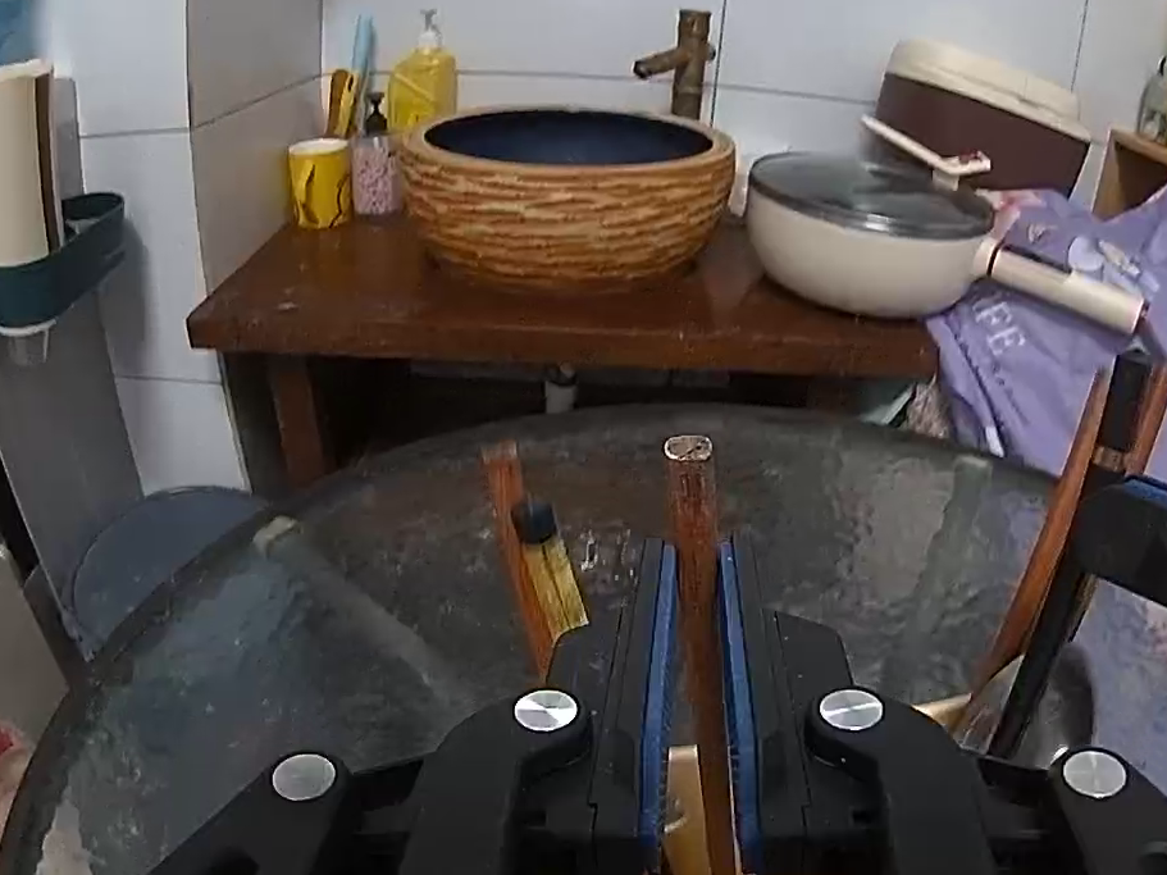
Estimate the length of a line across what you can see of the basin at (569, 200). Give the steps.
Actual span ~ 35.1 cm
Edges: (401, 199), (729, 199)
Apparent span = 729 - 401 = 328 px
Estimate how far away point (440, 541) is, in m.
0.466
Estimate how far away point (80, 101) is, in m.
0.623
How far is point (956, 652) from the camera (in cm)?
42.1
